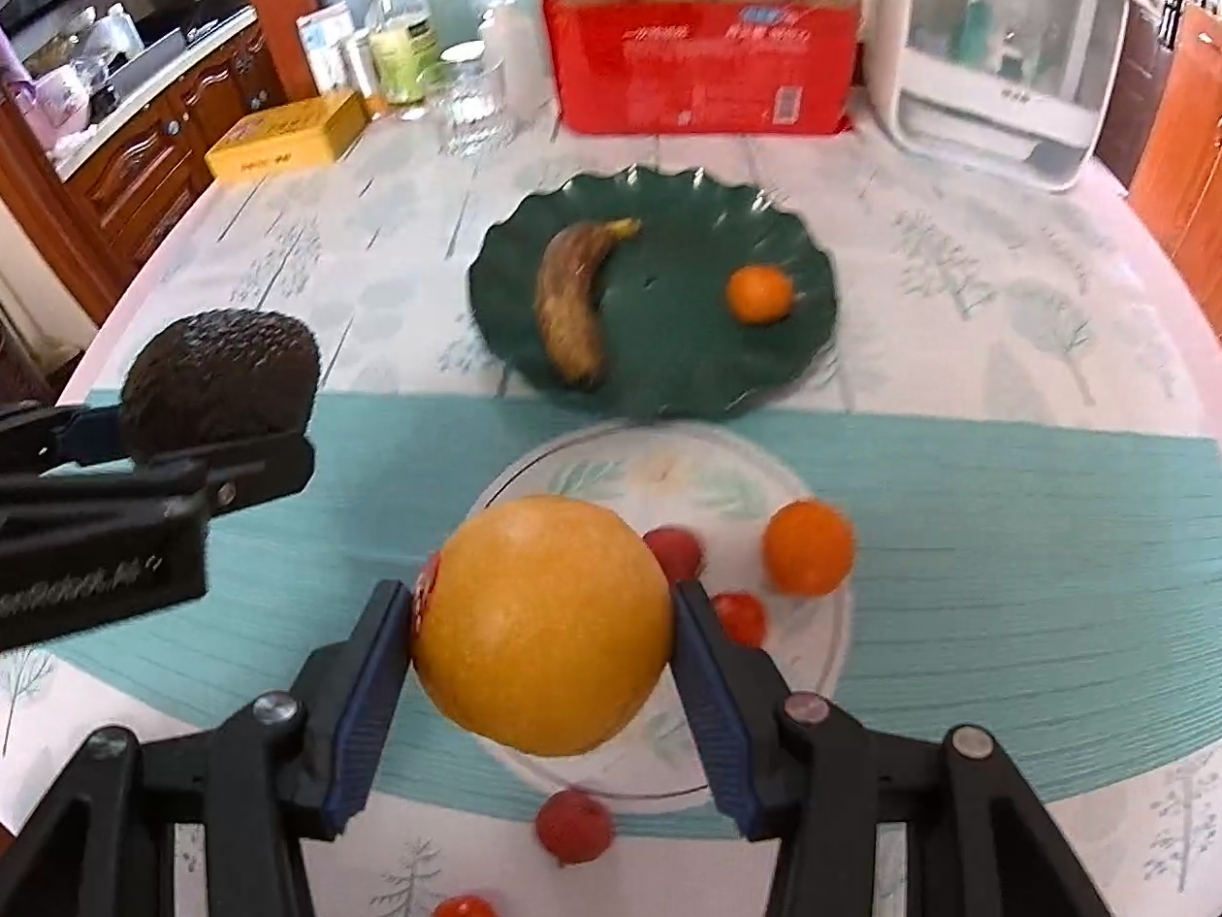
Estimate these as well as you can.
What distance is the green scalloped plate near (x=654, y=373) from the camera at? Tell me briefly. That's 34.2 cm.
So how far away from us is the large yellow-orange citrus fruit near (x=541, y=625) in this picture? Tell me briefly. Its depth is about 10.1 cm.
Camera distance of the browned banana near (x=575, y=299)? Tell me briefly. I'd say 34.2 cm.
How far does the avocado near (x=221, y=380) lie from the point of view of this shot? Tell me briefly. Its depth is about 14.8 cm.
